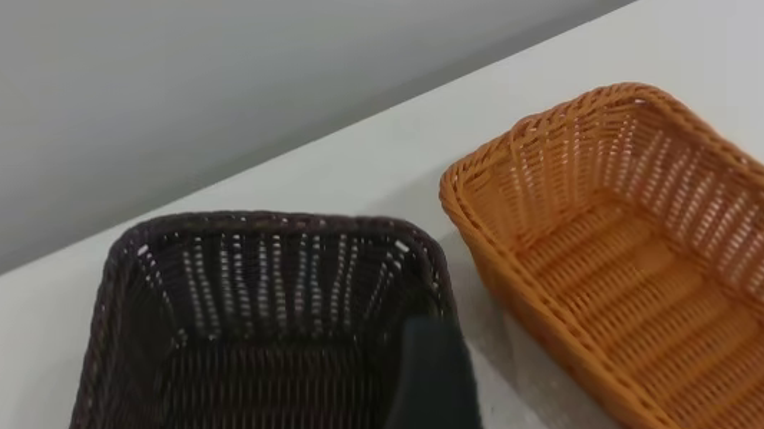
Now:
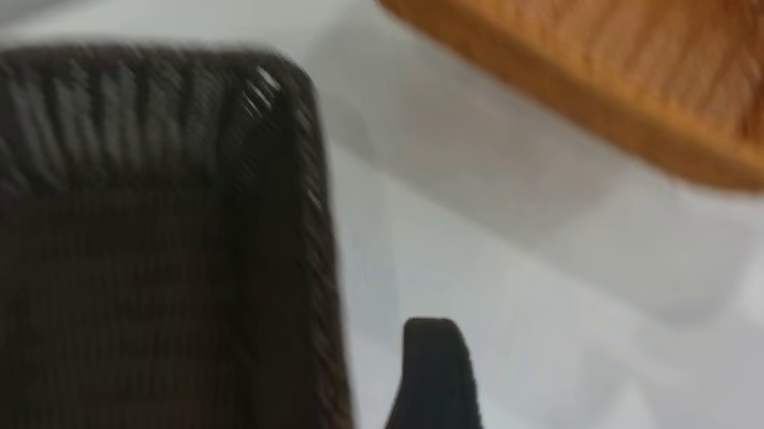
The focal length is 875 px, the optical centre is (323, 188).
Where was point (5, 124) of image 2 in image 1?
[170, 281]
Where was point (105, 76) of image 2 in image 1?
[258, 242]
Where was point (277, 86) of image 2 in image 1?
[411, 255]
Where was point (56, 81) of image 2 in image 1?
[215, 244]
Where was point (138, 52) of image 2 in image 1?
[289, 221]
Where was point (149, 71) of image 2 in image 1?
[297, 238]
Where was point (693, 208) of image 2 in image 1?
out of view
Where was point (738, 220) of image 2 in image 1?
out of view
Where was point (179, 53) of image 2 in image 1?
[324, 224]
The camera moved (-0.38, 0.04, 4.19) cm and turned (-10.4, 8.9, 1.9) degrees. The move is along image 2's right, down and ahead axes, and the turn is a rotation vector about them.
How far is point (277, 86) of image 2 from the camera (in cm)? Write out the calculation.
Same point in image 1: (411, 255)
Lens distortion: small
With the camera's turn undone = (411, 255) rotated by (10.4, -8.9, -1.9) degrees = (274, 95)
Parallax in y = 95 - 86 = 9 px, too small to triangulate
Depth ≈ 47.7 cm
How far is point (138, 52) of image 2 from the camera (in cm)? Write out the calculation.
Same point in image 1: (289, 221)
Lens distortion: small
With the camera's turn undone = (289, 221) rotated by (10.4, -8.9, -1.9) degrees = (148, 64)
Parallax in y = 64 - 52 = 12 px
Pixels from centre = 64 - 188 = -124 px
Depth = (focal length × move down - pixels from centre × move ahead) / parallax = (875 × 0.04 - (-124) × 4.19) / 12 = (35 - (-519.56)) / 12 = 554.56 / 12 = 46.2 cm
